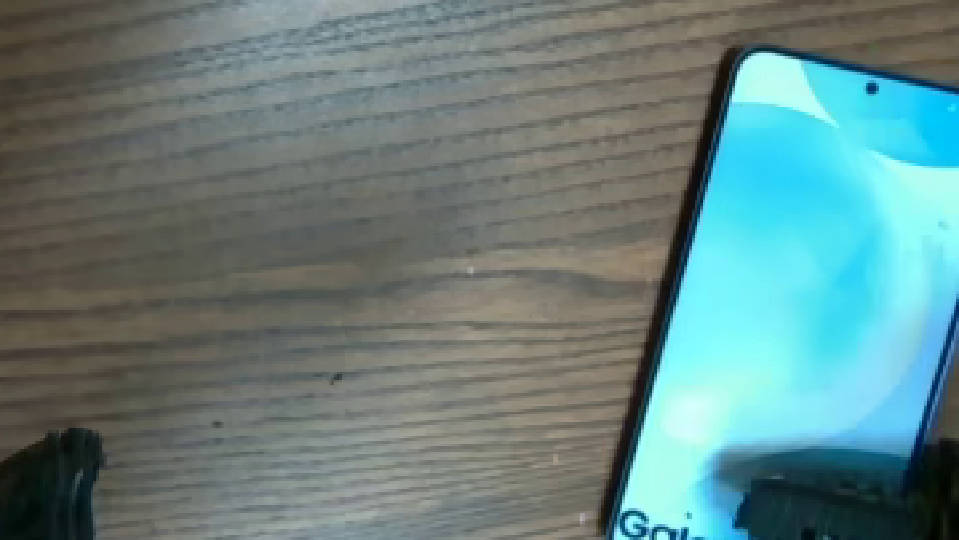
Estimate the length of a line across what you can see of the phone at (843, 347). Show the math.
True span ≈ 8.3 cm
Endpoints: (665, 294), (944, 378)
Apparent span = √((944 − 665)² + (378 − 294)²) = 291 px
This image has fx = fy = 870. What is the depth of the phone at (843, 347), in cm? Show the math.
Depth = focal length × true span ÷ apparent span = 870 × 8.3 ÷ 291 = 24.8 cm
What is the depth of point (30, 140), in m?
0.191
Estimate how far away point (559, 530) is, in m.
0.259
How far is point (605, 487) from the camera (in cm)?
26.2
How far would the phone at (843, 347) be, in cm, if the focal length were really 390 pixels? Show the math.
Depth = focal length × true span ÷ apparent span = 390 × 8.3 ÷ 291 = 11.1 cm
